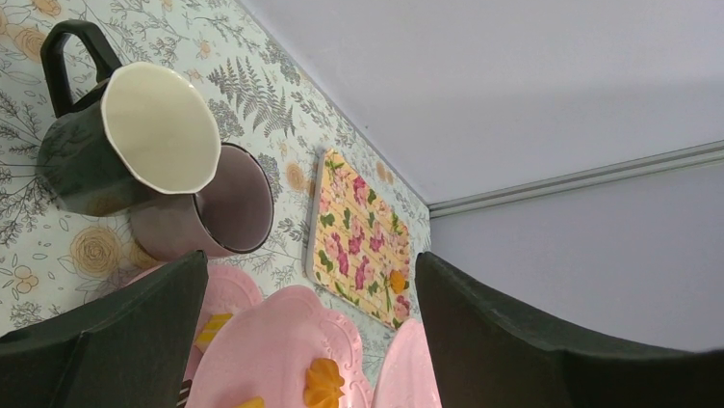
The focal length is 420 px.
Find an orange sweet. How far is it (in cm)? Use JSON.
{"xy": [325, 382], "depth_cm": 31.5}
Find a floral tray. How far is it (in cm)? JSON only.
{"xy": [359, 234], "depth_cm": 66.0}
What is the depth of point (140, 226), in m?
0.329
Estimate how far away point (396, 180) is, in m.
0.859
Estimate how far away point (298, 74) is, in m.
0.623
